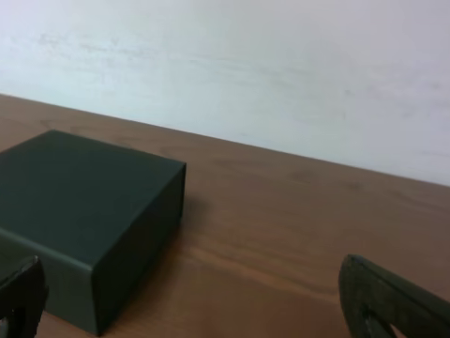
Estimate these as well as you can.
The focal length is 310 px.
distance from fingertips to the box located at (70, 200) (centimetres) = 21.5
